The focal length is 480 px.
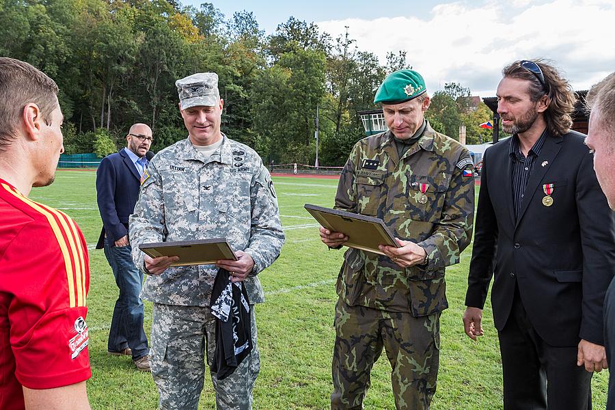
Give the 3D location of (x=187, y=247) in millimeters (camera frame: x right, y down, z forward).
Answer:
(-591, 210, 2381)

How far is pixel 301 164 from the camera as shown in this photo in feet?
163

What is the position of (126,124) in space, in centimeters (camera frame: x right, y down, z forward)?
(-2137, -946, 5694)

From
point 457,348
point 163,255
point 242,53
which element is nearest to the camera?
point 163,255

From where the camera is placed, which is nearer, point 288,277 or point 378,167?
point 378,167

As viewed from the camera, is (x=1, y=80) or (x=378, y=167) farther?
(x=378, y=167)

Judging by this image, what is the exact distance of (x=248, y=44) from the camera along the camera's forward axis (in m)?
65.8

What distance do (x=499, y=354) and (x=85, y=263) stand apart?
15.0ft

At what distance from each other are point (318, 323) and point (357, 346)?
2976mm

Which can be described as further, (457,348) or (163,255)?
(457,348)

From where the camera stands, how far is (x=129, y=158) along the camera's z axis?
5.02 metres

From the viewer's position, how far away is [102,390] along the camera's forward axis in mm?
4109

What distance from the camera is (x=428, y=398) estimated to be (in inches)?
111

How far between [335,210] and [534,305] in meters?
1.24

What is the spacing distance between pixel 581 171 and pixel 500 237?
1.98 feet

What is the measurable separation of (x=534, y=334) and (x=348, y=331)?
1054 millimetres

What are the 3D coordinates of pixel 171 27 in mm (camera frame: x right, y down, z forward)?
(-18049, -23478, 64000)

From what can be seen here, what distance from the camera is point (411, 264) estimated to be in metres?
2.61

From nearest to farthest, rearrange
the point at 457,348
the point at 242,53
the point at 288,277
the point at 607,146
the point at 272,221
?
1. the point at 607,146
2. the point at 272,221
3. the point at 457,348
4. the point at 288,277
5. the point at 242,53

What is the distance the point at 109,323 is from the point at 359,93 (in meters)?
48.1

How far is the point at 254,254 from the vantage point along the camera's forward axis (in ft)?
9.13

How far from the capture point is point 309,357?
15.9 ft

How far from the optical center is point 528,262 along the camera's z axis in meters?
2.70
